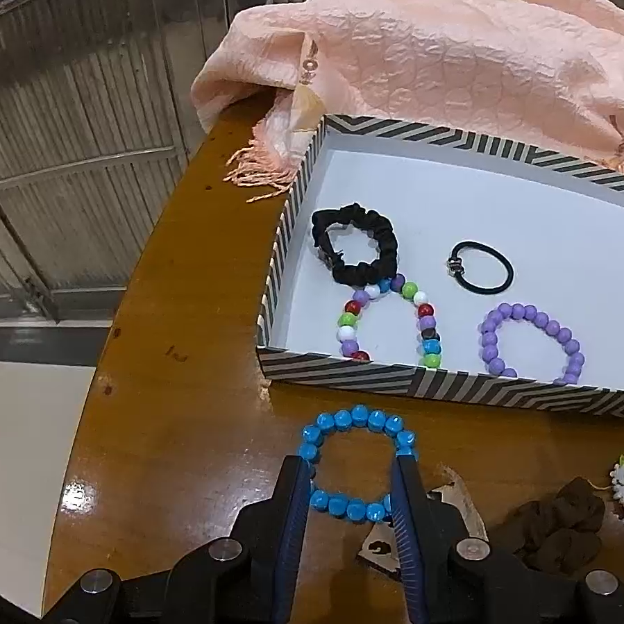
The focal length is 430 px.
- the black scrunchie at x=364, y=273 grip opening: 51 millimeters
- front-most of the black scrunchie at x=364, y=273, the peach cloth at x=476, y=41: The black scrunchie
- the brown scrunchie at x=553, y=534 observed depth: 175 millimeters
